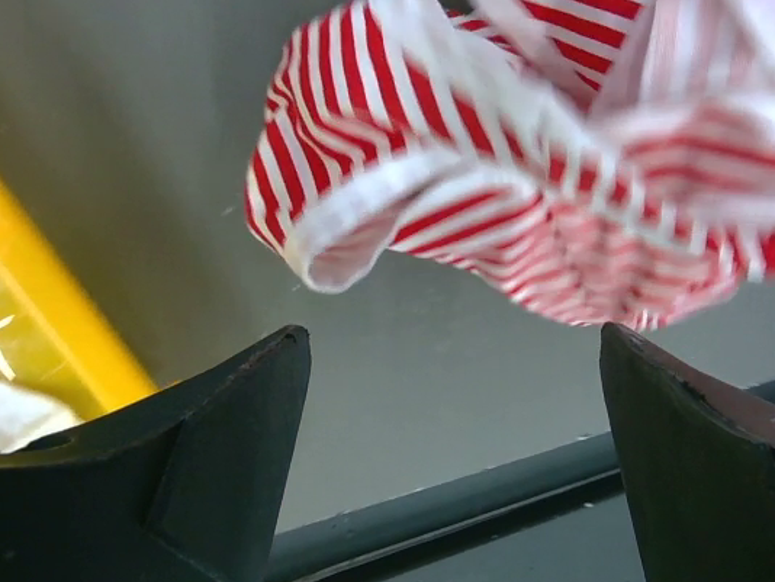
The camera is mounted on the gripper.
- If a hook dragged the yellow plastic tray at (45,340) horizontally until it reached the nearer side edge of the picture, would it move right or left?
= left
- Which way, right or left, should the robot turn its wrist to bring the yellow plastic tray at (45,340) to the middle of the picture?
= left
